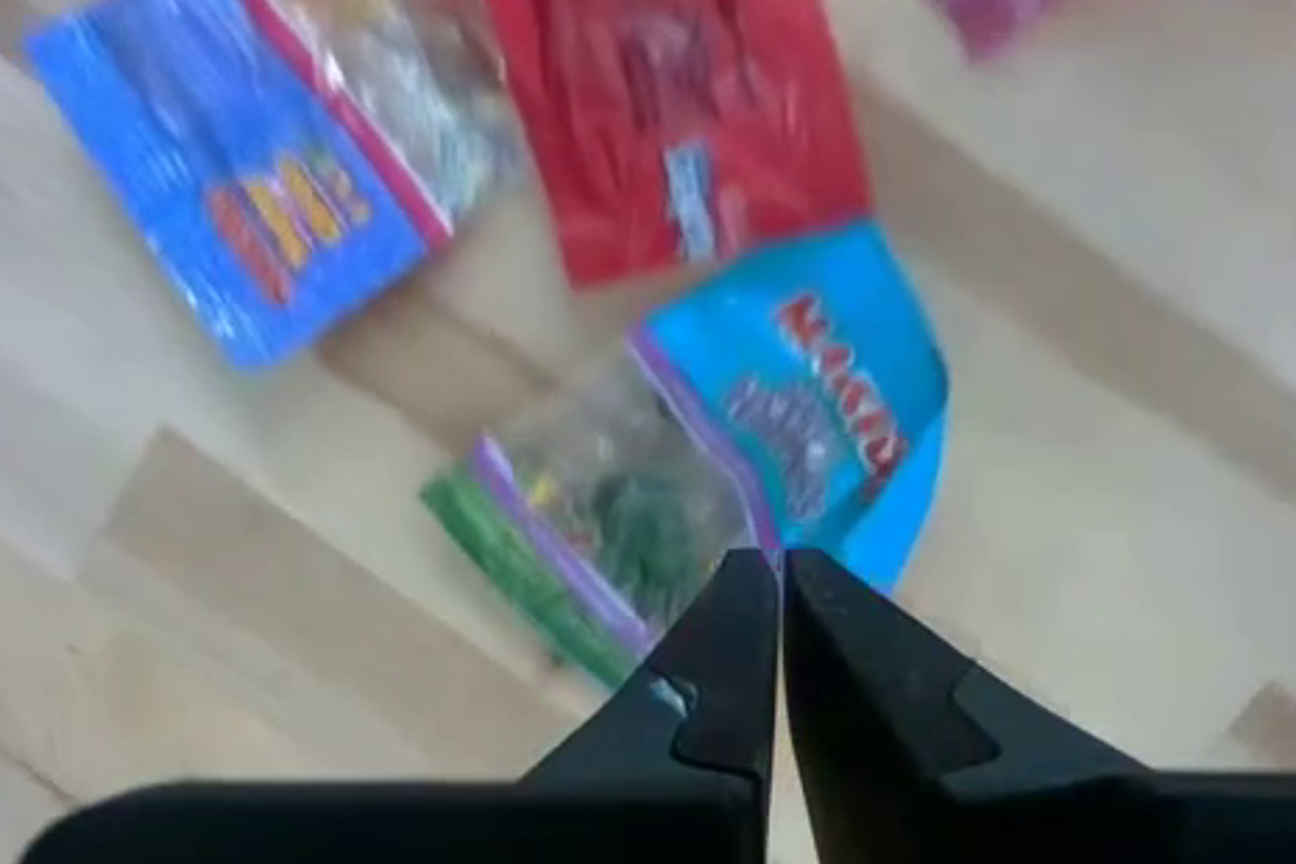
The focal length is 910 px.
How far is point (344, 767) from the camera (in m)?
0.190
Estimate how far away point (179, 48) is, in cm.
15.9
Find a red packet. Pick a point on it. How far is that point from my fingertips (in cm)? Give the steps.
Where the fingertips would meet: pixel (799, 601), depth ≈ 10.9 cm
Red packet: pixel (678, 90), depth ≈ 15.2 cm
Ahead = object depth - fingertip depth = 15.2 - 10.9 = 4.3 cm
Right of the fingertips ≈ -1.6 cm
Down from the fingertips ≈ -7.8 cm
Straight-line distance = √(ahead² + right² + down²) = √(4.3² + (-1.6)² + (-7.8)²) = 9.0 cm
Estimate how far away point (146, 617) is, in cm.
18.9
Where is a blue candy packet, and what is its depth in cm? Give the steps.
Location: (748, 436)
Opposite edges: (518, 608), (935, 349)
Size in pixels = √((935 - 518)² + (608 - 349)²) = 491 px
Actual size ≈ 9.1 cm
Distance from the camera = focal length · actual size / size in pixels = 910 · 9.1 / 491 = 16.9 cm
